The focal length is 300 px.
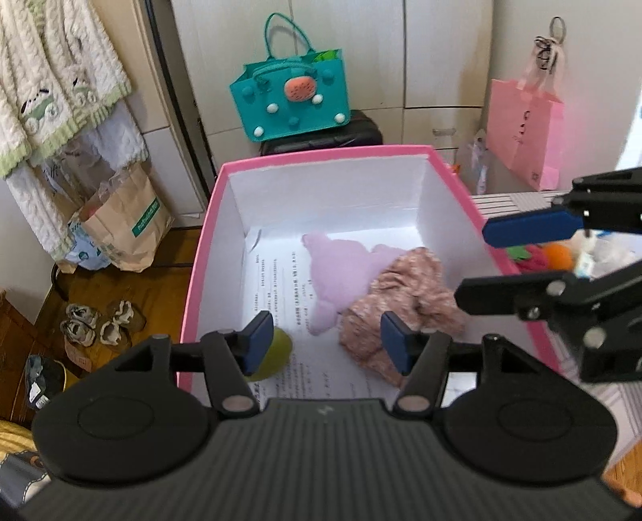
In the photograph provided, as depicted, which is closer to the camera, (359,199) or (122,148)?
(359,199)

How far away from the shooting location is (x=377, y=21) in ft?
2.400

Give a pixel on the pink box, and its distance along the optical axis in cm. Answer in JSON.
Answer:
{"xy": [321, 154], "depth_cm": 27.4}

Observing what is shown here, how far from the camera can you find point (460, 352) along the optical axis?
0.089 m

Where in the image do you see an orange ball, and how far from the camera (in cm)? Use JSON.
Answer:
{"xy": [558, 257], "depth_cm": 26.1}

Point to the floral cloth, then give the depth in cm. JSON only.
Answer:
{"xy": [405, 297], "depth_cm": 22.7}

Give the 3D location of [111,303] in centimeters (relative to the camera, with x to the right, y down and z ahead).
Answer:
(-92.1, 24.5, 104.6)

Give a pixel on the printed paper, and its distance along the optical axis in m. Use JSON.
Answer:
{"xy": [277, 277], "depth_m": 0.310}

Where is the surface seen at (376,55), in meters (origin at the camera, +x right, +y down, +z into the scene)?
(0.170, -0.626, 0.819)

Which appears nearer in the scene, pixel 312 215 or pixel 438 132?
pixel 312 215

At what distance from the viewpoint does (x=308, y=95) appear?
0.709 m

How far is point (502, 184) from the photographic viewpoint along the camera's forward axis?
3.060 feet

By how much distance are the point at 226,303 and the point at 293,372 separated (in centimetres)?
8.2

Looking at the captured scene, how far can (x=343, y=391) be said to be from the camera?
0.741 ft

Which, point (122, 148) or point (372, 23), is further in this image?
point (122, 148)

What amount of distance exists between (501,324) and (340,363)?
5.34 inches

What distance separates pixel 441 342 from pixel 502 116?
3.139 feet

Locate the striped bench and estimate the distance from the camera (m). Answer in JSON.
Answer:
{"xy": [506, 202], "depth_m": 0.379}

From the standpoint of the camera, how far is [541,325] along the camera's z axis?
13.7 centimetres

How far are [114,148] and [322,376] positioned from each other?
1150 mm

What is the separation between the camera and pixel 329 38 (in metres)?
0.766

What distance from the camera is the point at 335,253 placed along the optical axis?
0.919ft
